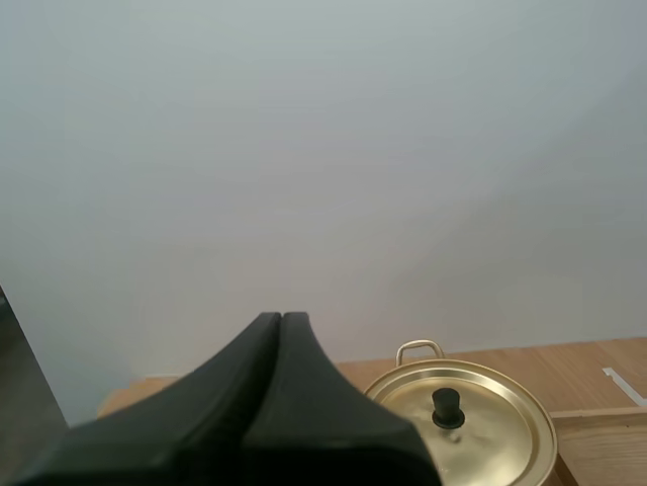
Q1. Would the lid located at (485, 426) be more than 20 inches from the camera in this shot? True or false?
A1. False.

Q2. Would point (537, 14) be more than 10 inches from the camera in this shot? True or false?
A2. True.

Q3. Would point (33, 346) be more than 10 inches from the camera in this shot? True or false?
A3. True.

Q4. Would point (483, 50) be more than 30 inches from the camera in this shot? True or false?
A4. False.

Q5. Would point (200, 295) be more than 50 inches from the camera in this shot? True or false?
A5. False.

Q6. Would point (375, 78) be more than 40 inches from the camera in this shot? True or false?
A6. False.

